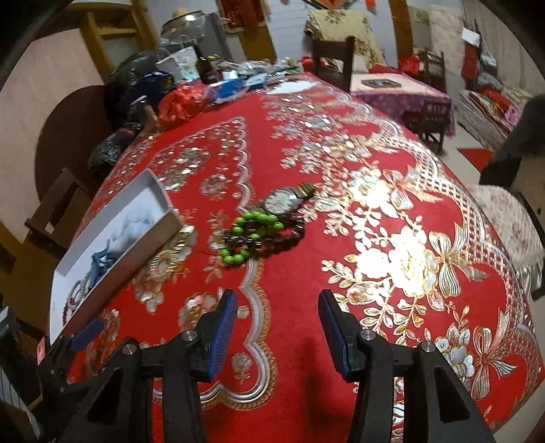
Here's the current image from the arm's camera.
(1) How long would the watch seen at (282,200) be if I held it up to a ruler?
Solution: 2.4 in
